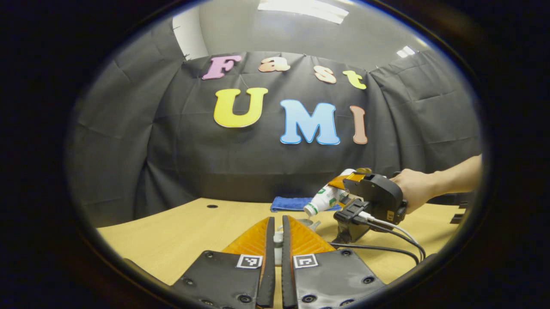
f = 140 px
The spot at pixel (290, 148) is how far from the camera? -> 0.772 meters
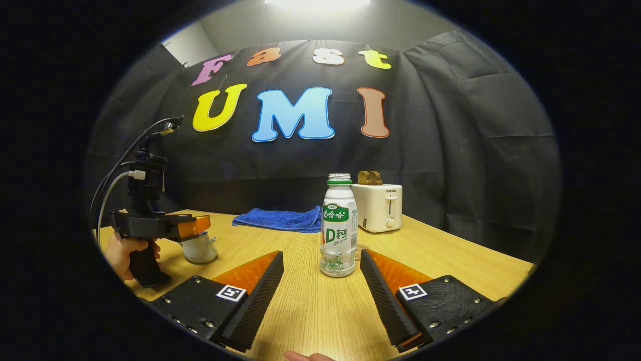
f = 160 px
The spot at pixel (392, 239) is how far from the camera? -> 0.366 meters
